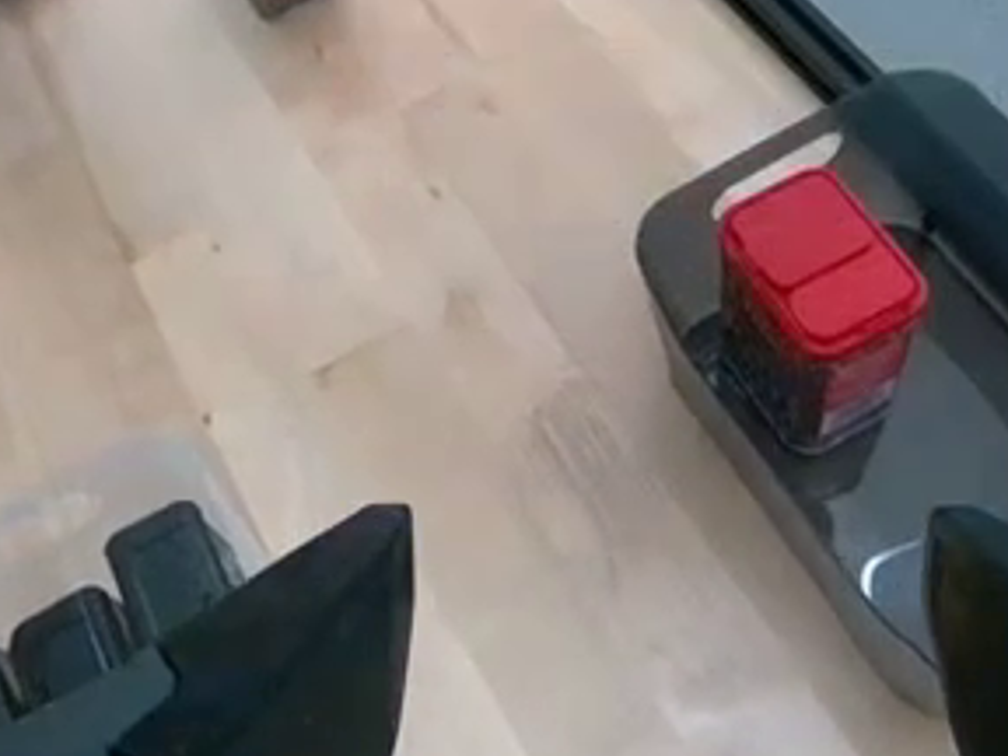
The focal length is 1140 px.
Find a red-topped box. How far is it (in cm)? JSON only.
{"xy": [824, 292], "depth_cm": 36.3}
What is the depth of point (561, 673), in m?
0.40
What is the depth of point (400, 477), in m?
0.44
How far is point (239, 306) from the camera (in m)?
0.49
